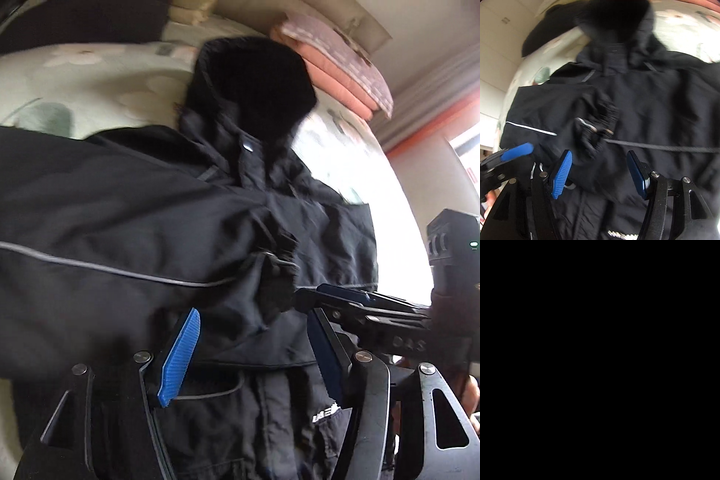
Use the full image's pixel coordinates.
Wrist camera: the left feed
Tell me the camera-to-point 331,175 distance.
20.2 in
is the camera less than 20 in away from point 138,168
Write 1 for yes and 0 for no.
1
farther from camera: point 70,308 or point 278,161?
point 278,161
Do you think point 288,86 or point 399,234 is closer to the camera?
point 288,86
